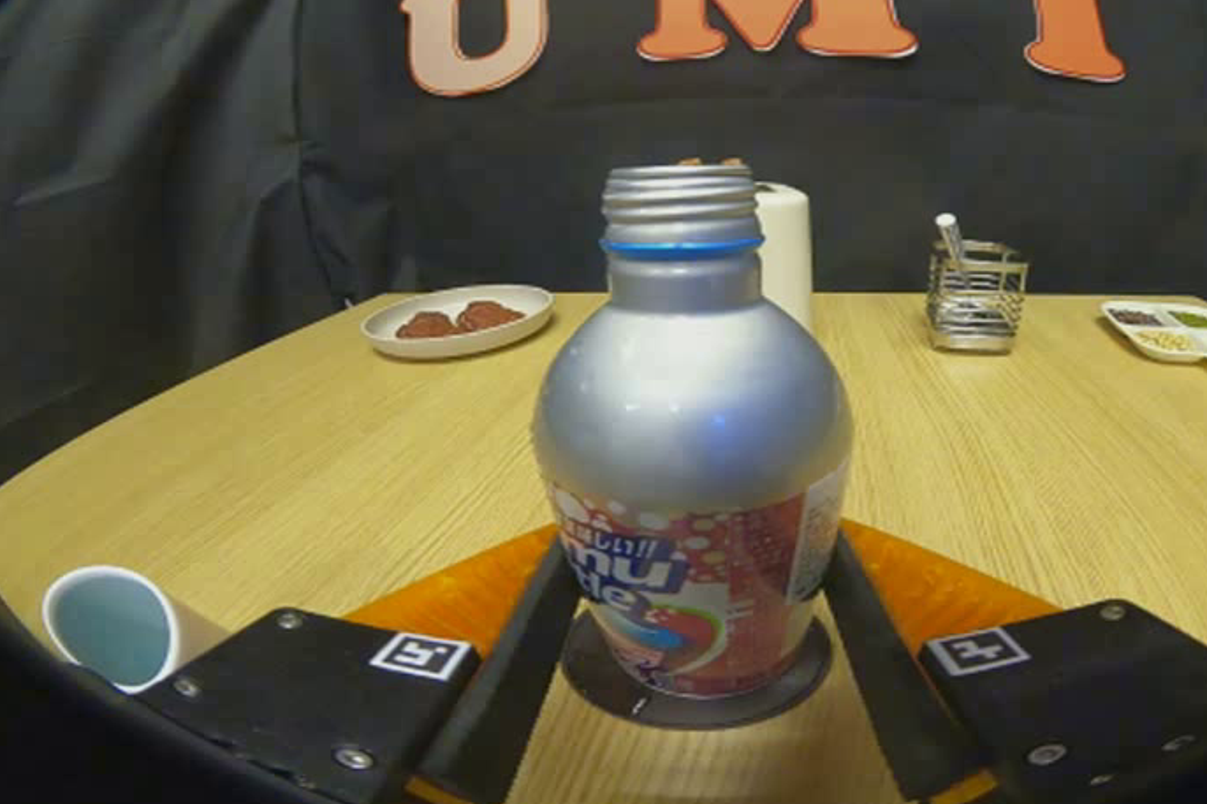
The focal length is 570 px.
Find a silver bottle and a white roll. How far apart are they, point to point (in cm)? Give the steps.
Silver bottle: pixel (695, 430), depth ≈ 9.7 cm
White roll: pixel (782, 206), depth ≈ 51.3 cm
Difference across the image ≈ 16.7 cm
Depth difference = 51.3 - 9.7 = 41.6 cm
Total distance = sqrt(difference across the image^2 + depth difference^2) = sqrt(16.7^2 + 41.6^2) = 44.8 cm
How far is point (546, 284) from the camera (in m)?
0.948
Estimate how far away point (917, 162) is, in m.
0.738
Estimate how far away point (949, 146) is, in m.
0.718
